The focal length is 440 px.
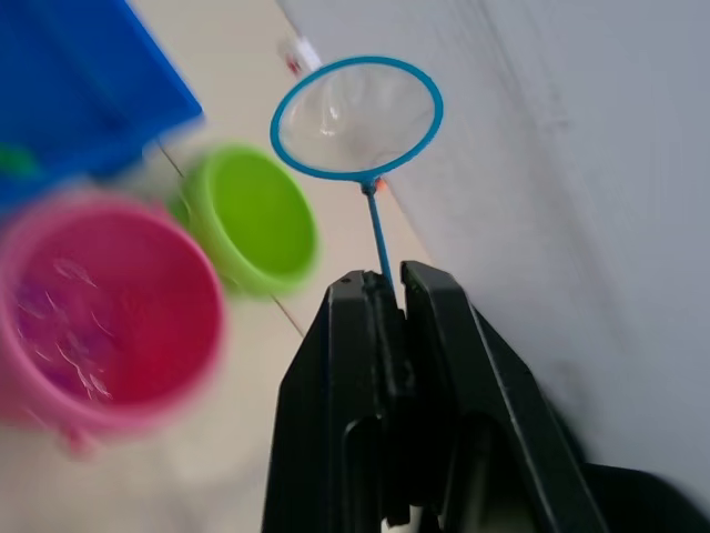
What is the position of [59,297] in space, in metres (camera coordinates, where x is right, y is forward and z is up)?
(-0.159, 0.232, -0.019)

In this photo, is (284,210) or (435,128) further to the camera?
(284,210)

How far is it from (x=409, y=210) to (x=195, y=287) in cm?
50.0

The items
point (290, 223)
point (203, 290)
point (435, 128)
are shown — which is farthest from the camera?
point (290, 223)

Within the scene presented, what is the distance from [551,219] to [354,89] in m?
0.544

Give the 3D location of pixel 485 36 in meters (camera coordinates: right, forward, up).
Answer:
(0.167, 0.552, 0.290)

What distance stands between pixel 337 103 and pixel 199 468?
0.256m

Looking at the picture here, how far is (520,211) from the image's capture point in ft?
2.150

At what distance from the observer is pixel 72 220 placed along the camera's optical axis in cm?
20.8

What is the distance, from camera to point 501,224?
675 mm

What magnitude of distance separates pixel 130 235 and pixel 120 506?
0.520 feet

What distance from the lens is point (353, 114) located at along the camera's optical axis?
0.610ft

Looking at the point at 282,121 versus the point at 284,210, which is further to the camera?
the point at 284,210

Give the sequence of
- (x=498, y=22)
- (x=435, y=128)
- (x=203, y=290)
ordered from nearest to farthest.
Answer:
(x=435, y=128)
(x=203, y=290)
(x=498, y=22)

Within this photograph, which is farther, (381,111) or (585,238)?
(585,238)

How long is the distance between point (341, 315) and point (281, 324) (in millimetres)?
339

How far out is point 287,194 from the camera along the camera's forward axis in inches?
14.43

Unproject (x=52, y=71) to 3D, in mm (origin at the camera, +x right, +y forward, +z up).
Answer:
(-226, 321, 143)

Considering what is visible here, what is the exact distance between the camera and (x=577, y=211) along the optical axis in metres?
0.629

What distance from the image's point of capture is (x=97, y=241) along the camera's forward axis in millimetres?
228

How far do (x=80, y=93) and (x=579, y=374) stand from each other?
0.827 m

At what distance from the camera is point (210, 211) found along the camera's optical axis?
0.939 feet

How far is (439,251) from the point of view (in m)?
0.732
